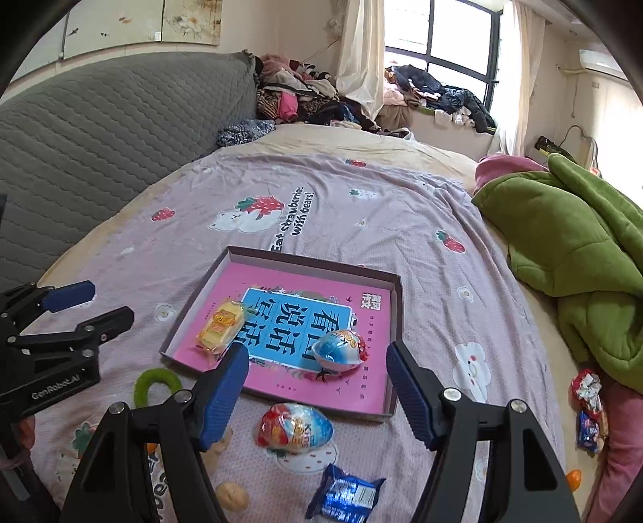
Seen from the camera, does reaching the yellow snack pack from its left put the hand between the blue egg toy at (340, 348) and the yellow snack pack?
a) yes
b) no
b) no
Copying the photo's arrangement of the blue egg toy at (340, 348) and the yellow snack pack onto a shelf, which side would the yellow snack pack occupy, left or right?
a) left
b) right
a) left
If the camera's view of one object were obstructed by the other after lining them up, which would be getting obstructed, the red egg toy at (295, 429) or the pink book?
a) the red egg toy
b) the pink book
b) the pink book
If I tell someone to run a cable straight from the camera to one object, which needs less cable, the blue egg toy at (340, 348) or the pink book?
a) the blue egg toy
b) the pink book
a) the blue egg toy
